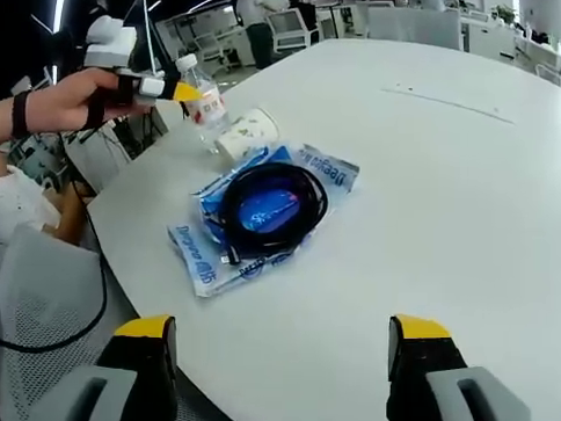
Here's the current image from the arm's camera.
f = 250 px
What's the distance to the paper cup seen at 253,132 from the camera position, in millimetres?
The camera is 333 millimetres from the paper cup seen at 253,132.
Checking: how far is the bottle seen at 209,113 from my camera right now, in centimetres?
Roughly 35.3 centimetres from the viewpoint.
